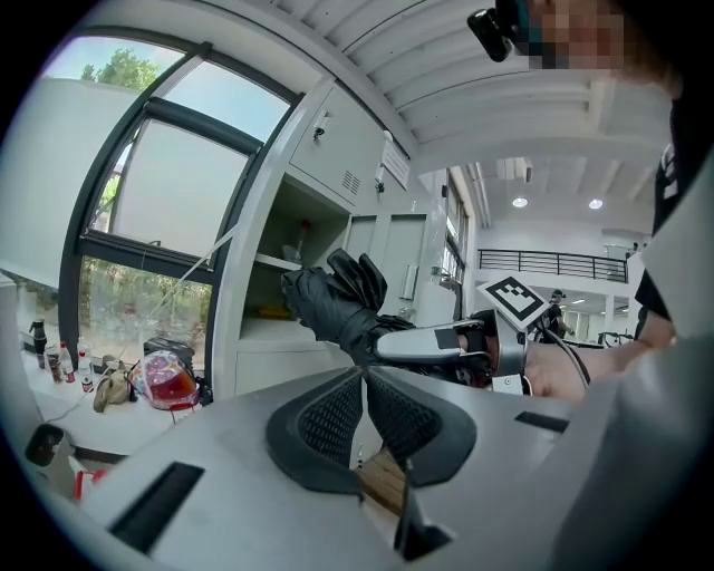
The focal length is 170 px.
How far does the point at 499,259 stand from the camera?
5.181 m

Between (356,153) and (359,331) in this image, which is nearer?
(359,331)

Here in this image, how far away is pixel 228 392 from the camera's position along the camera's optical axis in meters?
0.298

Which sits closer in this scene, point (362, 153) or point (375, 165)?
point (362, 153)

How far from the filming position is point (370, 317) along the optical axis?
0.630 ft

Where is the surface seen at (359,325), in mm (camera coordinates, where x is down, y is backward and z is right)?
(46, -184, 2)

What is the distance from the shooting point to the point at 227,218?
769 millimetres

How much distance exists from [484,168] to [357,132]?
544.3 cm

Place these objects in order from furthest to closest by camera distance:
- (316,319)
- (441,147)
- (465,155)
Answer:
(441,147) > (465,155) > (316,319)

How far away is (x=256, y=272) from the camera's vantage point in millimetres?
674

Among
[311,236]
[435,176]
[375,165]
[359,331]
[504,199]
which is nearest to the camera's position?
[359,331]

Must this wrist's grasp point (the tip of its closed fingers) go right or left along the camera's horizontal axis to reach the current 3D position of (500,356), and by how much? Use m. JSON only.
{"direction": "right", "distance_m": 0.107}

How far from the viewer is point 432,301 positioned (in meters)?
0.999

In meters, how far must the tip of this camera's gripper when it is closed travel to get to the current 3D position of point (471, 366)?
0.104

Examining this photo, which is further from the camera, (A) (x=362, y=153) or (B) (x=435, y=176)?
(B) (x=435, y=176)

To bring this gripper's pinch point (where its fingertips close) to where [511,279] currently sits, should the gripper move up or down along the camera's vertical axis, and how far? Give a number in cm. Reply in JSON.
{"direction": "up", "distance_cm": 5.9}

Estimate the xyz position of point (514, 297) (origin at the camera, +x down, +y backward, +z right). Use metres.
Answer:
(0.014, -0.137, 0.162)

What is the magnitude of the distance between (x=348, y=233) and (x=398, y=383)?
496mm

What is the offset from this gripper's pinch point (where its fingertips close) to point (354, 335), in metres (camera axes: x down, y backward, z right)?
(0.003, -0.070, -0.013)

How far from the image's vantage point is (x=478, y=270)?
5576 mm

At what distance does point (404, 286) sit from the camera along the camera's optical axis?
0.420 m

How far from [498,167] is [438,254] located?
513.2 cm

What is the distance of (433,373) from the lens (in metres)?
0.148

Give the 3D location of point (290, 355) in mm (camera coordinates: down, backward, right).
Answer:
(192, -417, -183)

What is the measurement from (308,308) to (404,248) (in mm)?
321

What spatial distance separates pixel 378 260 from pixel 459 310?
2.470 meters

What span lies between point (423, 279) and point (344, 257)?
25.4 centimetres
